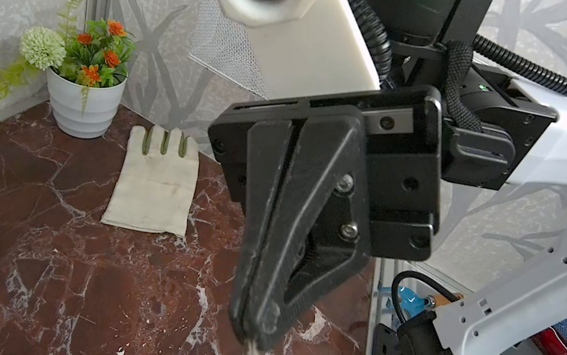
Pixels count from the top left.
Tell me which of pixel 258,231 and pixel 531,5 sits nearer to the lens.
pixel 258,231
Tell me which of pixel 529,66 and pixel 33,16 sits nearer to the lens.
pixel 529,66
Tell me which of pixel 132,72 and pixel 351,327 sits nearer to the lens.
pixel 351,327
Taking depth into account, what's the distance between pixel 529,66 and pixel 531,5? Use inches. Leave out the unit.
16.3
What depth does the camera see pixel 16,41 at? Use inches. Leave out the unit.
23.4
